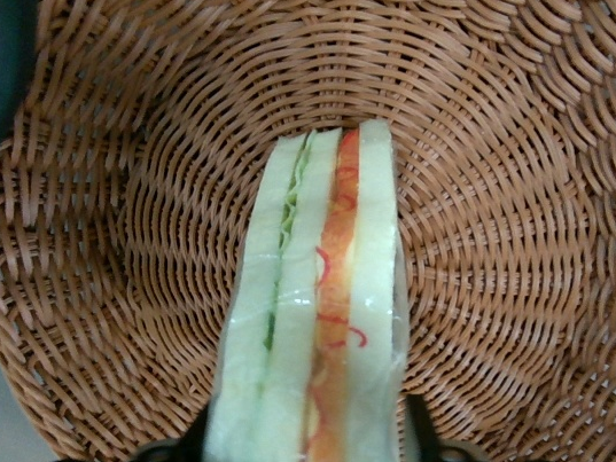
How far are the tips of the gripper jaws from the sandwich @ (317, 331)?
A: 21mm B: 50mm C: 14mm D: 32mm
B
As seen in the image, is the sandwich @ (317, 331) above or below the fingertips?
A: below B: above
B
